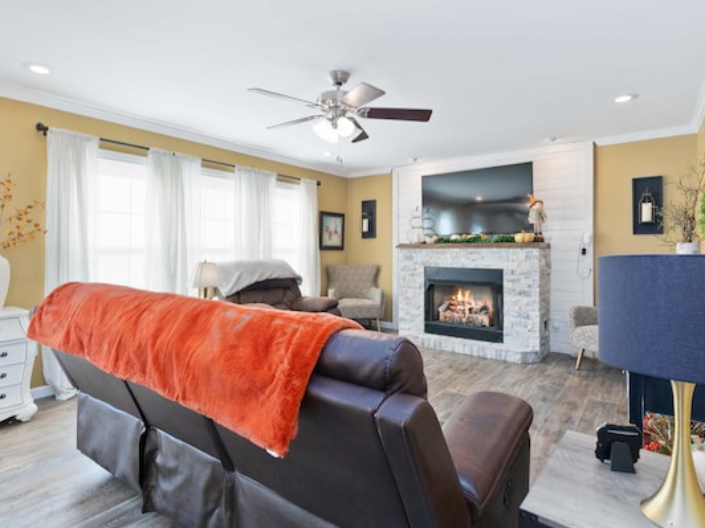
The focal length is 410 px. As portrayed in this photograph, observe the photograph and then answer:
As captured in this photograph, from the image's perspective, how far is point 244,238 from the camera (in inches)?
201

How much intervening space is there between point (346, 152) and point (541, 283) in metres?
2.94

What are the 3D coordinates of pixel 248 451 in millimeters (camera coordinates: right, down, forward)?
(-351, 634, 1360)

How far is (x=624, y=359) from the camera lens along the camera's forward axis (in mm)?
835

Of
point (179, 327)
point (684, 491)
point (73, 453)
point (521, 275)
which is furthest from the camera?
point (521, 275)

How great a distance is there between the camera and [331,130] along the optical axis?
301 centimetres

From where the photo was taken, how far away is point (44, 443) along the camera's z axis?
267cm

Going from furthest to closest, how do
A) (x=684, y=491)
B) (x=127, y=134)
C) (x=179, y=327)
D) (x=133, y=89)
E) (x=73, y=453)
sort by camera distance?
(x=127, y=134) → (x=133, y=89) → (x=73, y=453) → (x=179, y=327) → (x=684, y=491)

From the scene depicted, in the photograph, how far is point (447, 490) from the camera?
3.31 ft

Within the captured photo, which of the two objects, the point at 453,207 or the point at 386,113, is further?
the point at 453,207

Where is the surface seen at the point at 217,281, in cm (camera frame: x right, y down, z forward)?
(-145, 19, 436)

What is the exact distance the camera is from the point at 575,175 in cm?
491

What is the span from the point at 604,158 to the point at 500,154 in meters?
1.20

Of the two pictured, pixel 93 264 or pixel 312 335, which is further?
pixel 93 264

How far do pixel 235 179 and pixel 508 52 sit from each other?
344 centimetres

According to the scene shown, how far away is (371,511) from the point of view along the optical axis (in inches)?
42.6

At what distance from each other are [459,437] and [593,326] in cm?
362

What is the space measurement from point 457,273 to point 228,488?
4358 mm

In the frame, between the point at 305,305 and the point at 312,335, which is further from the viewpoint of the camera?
the point at 305,305

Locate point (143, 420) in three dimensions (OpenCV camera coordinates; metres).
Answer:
(-0.97, 0.73, 1.88)

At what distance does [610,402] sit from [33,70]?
5217 millimetres

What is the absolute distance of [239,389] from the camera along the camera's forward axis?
1.13 m

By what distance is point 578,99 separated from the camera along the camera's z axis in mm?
3569
